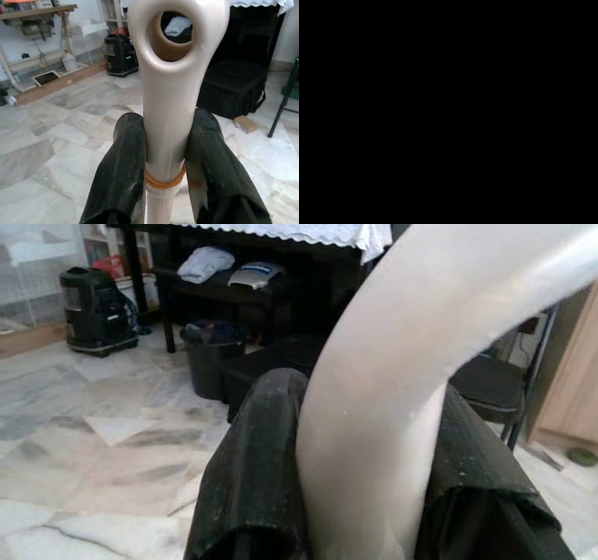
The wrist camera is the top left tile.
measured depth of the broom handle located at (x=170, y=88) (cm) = 6.3
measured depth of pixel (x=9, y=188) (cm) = 97.9
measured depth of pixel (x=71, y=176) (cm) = 100.6
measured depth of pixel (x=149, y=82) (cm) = 6.6
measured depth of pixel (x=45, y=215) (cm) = 84.7
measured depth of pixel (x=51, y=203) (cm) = 89.0
